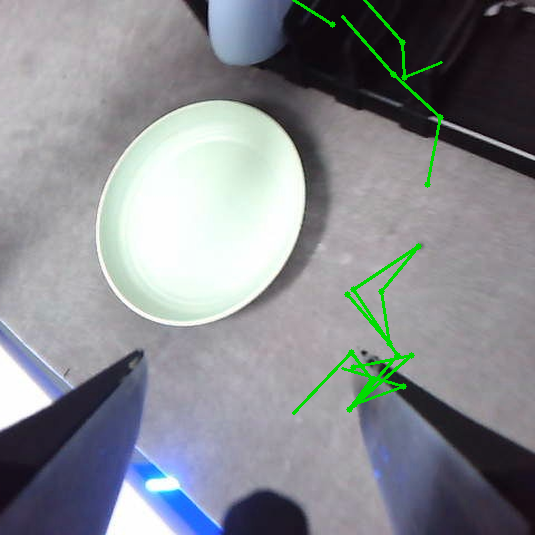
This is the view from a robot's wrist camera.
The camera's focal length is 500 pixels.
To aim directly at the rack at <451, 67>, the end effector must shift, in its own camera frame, up.
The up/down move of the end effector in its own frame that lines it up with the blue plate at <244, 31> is 10.0cm up.
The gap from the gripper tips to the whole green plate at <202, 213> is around 32.6cm.
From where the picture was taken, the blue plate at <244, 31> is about 38.1cm away.
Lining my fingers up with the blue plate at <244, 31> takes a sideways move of 1.0cm left.
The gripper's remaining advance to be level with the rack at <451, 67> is 28.9cm.
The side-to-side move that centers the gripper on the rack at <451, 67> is 14.4cm right.
